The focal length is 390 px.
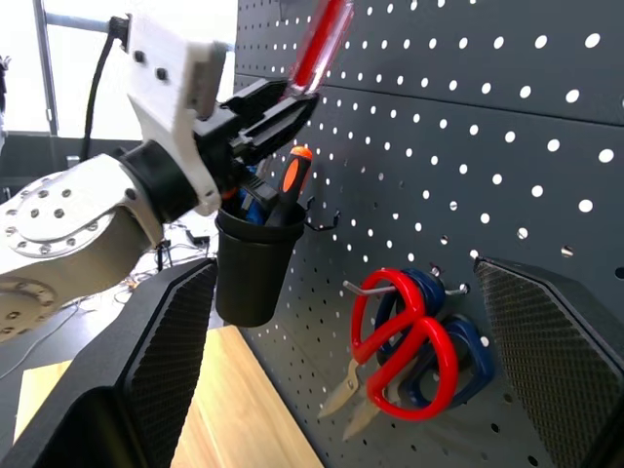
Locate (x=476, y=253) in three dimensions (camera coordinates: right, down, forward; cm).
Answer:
(9.7, 1.2, 22.0)

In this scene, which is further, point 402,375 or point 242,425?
point 242,425

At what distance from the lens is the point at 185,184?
0.215m

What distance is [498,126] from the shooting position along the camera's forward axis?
0.202 metres

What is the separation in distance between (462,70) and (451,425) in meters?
0.218

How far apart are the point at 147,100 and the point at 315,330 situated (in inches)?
11.14

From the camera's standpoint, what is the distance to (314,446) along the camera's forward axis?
42.8 centimetres

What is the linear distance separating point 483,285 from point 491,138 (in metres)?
0.132

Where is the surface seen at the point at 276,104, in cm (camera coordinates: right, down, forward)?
(-2.1, -9.0, 26.7)

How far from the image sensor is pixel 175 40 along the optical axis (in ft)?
0.539

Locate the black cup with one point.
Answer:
(252,268)

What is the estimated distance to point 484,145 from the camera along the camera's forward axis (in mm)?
211

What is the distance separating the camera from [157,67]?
17.4 cm

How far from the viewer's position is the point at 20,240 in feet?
0.607

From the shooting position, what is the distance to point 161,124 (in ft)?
0.611

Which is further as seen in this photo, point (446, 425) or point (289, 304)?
point (289, 304)

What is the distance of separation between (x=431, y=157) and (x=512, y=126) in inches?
2.18
